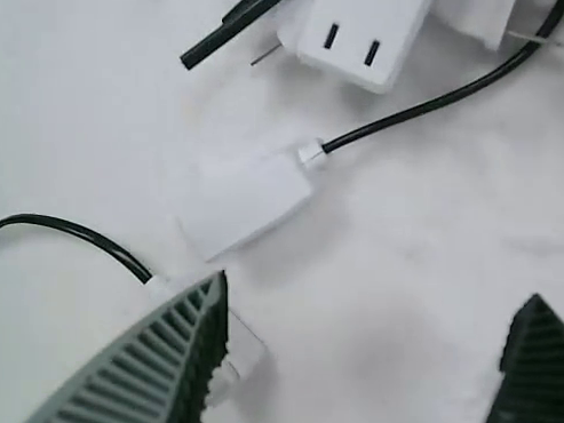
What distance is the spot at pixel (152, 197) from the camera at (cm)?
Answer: Roughly 21.7 cm.
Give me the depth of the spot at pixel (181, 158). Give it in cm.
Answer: Roughly 20.7 cm.
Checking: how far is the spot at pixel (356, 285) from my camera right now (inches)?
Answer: Roughly 7.6 in.
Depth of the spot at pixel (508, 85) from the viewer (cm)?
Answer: Roughly 15.9 cm.
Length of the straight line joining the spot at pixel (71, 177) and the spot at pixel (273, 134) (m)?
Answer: Roughly 0.102 m.
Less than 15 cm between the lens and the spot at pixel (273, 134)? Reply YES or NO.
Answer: NO.
